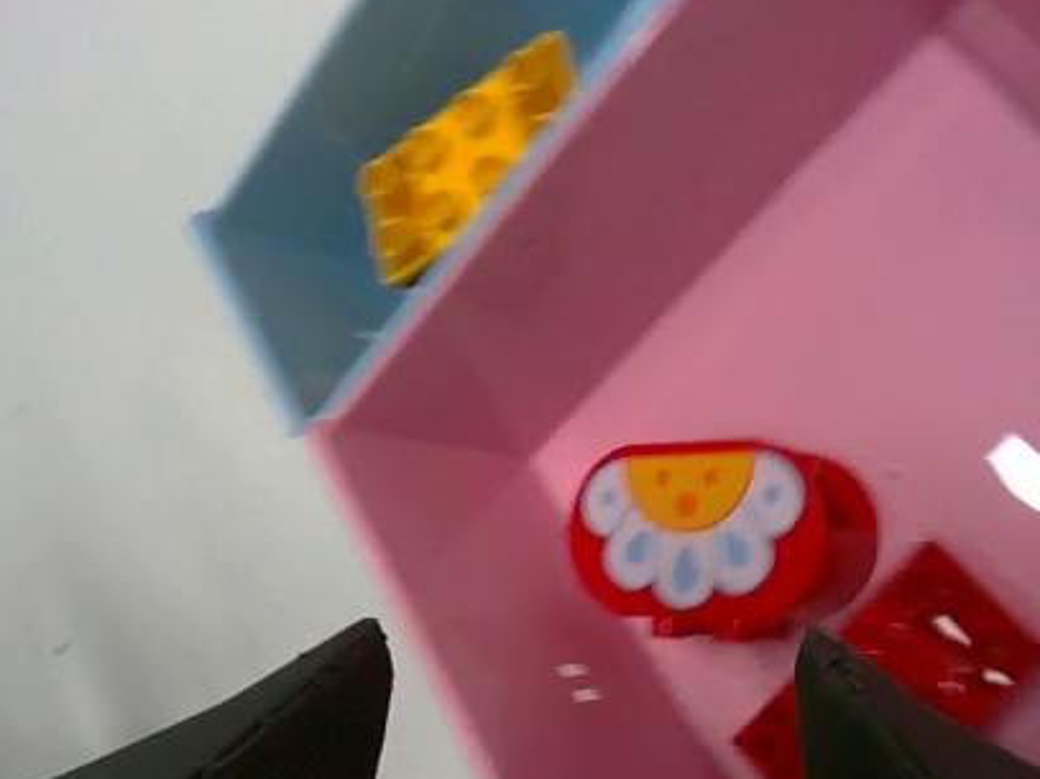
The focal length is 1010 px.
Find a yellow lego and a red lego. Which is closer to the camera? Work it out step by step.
Yellow lego: at (422, 190), depth: about 23.6 cm
Red lego: at (933, 629), depth: about 19.7 cm
Compare the depths: 19.7 < 23.6
Closer to the camera: red lego
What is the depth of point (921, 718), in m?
0.105
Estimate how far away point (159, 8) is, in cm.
40.9
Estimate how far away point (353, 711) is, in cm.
13.1
